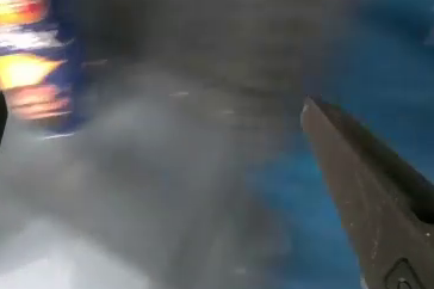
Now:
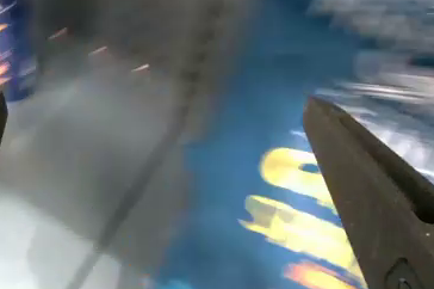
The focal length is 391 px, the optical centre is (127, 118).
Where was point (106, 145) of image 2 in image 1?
[170, 173]
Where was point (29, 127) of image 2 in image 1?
[83, 157]
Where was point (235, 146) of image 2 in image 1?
hidden
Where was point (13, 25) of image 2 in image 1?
[70, 60]
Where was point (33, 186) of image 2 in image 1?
[100, 224]
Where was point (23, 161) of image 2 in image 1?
[86, 197]
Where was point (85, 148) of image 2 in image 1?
[148, 178]
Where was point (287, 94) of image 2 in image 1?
[414, 146]
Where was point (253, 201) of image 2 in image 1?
hidden
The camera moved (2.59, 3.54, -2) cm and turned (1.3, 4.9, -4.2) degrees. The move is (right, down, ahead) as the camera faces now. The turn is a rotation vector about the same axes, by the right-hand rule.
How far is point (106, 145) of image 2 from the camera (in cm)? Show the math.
Same point in image 1: (170, 173)
Lens distortion: small
Corrected for the turn = (170, 173) rotated by (-1.3, -4.9, 4.2) degrees = (132, 184)
Disparity in y = 184 - 145 = 39 px
Pixels from centre = 184 - 118 = 66 px
Depth = (focal length * move down - pixels from centre * move ahead) / disparity = (391 * 3.54 - 66 * (-2)) / 39 = (1384.14 - (-132)) / 39 = 1516.14 / 39 = 38.9 cm
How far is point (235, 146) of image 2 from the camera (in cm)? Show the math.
Same point in image 1: hidden, so can't triangulate
Estimated depth: about 21.3 cm
